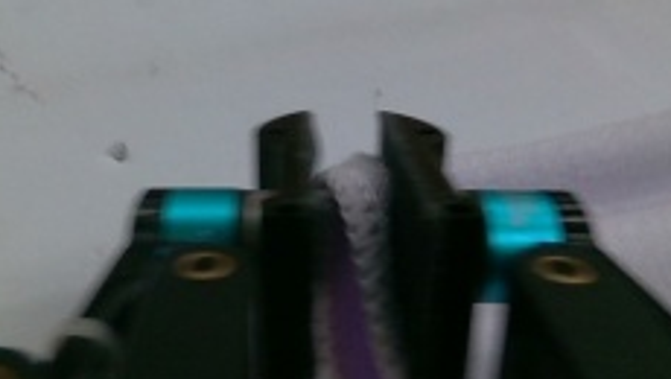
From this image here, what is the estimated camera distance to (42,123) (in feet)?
0.54

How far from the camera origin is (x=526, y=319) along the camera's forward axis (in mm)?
69

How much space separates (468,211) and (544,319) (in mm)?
19

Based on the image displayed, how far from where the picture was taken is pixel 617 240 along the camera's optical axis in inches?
7.66

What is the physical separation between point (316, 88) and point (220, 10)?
45 millimetres

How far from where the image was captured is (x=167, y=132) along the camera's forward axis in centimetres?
17.3

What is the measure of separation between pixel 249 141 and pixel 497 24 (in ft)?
0.40

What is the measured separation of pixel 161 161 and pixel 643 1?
0.761 ft

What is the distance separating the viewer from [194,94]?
18.4 centimetres

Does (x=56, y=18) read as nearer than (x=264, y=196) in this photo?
No

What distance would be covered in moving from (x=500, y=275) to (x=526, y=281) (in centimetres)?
1.1

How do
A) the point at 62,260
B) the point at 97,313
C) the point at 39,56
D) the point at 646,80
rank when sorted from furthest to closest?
the point at 646,80 → the point at 39,56 → the point at 62,260 → the point at 97,313

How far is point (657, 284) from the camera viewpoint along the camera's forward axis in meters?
0.19

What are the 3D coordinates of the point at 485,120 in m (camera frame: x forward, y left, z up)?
(0.211, -0.049, 0.023)

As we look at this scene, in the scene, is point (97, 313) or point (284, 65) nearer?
point (97, 313)

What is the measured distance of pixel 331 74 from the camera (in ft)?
0.67

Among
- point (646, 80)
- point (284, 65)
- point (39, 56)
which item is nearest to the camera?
point (39, 56)

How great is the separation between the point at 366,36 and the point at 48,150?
0.376 ft

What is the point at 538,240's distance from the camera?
81 mm

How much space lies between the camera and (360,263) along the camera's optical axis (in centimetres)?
9.3

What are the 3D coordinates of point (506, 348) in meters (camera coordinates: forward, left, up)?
(0.074, -0.019, -0.018)

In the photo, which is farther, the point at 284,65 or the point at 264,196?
the point at 284,65

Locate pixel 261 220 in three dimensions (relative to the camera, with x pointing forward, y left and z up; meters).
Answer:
(0.082, 0.010, -0.004)
